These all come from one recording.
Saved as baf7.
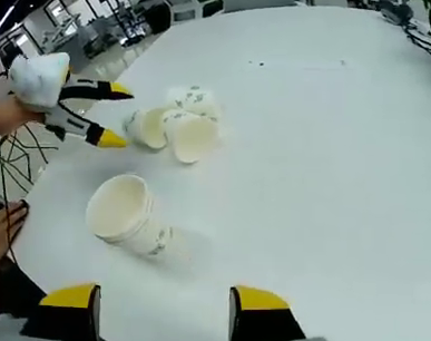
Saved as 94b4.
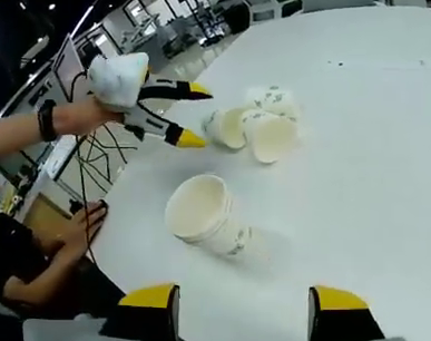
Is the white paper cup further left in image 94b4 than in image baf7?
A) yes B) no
B
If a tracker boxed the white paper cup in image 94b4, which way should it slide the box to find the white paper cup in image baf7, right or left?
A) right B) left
B
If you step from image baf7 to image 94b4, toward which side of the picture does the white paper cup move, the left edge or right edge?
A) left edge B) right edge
B
